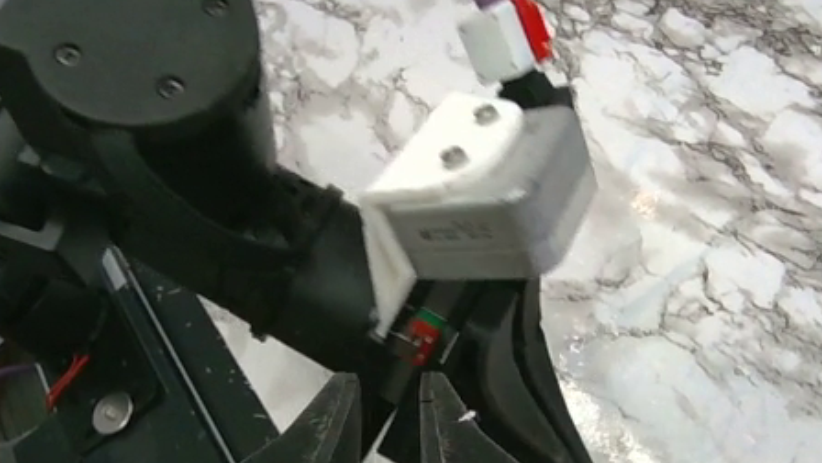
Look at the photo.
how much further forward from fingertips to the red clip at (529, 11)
Approximately 0.092 meters.
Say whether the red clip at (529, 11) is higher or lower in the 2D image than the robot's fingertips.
Higher.
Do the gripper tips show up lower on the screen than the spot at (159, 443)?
No.
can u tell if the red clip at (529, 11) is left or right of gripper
Right.
